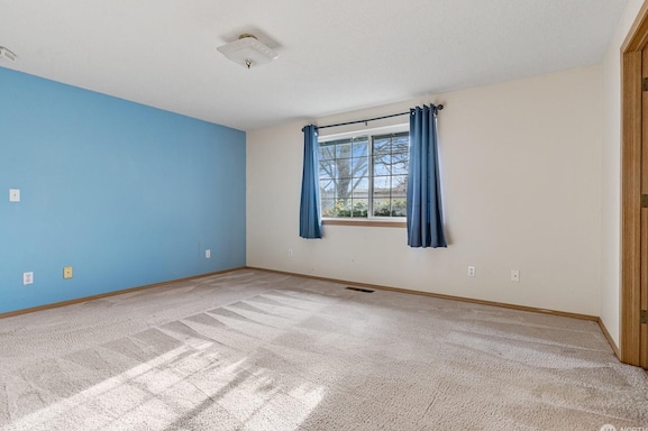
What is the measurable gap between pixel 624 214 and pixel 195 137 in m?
4.71

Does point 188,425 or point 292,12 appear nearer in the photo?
point 188,425

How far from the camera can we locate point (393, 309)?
11.2ft

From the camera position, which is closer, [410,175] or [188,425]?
[188,425]

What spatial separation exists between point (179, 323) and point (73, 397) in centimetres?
116

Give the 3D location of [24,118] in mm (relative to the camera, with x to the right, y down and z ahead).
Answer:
(-2824, -915, 3182)

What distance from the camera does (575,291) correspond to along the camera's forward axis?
10.3 feet

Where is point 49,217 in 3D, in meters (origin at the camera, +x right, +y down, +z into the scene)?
(-2.74, 0.02, 3.38)

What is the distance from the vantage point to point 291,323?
2981 millimetres

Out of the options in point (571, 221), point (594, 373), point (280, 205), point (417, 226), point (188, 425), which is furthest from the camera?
point (280, 205)

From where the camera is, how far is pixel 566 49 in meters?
2.72

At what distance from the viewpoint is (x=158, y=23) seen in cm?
231

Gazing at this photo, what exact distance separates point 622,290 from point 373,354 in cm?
167

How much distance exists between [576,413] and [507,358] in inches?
24.6

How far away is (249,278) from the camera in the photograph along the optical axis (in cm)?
481

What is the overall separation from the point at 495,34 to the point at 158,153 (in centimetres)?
390

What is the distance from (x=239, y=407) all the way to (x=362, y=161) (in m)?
3.40

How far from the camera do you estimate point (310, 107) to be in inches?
169

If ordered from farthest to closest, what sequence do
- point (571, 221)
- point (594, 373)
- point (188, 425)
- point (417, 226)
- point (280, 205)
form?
point (280, 205), point (417, 226), point (571, 221), point (594, 373), point (188, 425)

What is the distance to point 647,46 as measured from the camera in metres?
2.06

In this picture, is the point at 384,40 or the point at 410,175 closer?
the point at 384,40

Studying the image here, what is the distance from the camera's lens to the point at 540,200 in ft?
10.7

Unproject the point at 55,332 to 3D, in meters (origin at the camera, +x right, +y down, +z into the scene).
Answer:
(-2.14, 0.94, 2.71)
